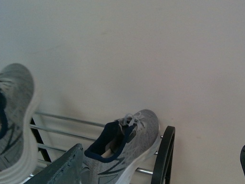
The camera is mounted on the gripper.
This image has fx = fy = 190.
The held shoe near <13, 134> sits 32 cm from the gripper's fingertips.
